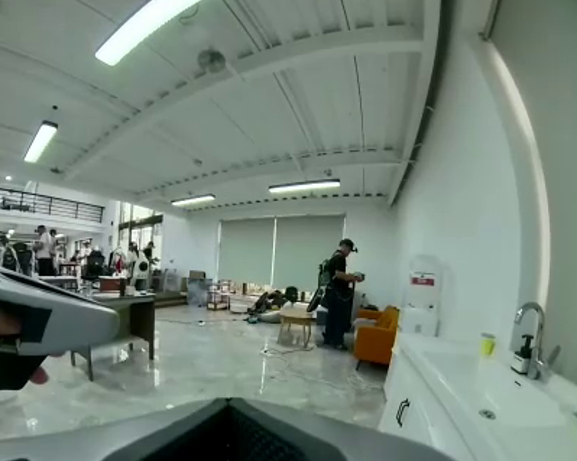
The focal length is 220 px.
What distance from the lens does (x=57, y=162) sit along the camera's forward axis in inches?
101.72

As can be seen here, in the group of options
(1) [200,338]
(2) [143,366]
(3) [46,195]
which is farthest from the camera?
(3) [46,195]

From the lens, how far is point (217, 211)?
5.446 metres

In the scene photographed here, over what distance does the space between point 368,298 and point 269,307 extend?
2.149 metres

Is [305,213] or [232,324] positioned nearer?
[232,324]

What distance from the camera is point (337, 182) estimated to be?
356.7cm

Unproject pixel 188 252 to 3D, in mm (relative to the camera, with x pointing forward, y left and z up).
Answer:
(5365, 2585, -489)

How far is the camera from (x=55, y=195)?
12.033 ft

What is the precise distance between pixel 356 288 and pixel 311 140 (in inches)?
118.91

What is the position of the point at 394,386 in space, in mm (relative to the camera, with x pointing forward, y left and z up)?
(952, -601, -754)

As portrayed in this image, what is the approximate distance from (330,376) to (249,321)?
2535 mm

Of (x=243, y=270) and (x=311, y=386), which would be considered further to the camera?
(x=243, y=270)

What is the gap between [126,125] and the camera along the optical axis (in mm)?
2232

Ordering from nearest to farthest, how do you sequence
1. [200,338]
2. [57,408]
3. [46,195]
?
1. [57,408]
2. [200,338]
3. [46,195]

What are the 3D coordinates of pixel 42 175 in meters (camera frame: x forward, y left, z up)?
(2.518, 4.183, 1.380)

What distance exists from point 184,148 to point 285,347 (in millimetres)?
3308

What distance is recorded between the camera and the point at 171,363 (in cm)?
177.8

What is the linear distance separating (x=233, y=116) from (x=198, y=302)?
436.5 cm

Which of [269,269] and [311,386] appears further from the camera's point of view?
[269,269]

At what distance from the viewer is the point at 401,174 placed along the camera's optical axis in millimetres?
3447

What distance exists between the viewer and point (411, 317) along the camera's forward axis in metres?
1.743

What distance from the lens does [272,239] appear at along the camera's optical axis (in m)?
5.223

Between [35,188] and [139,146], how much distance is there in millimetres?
3944
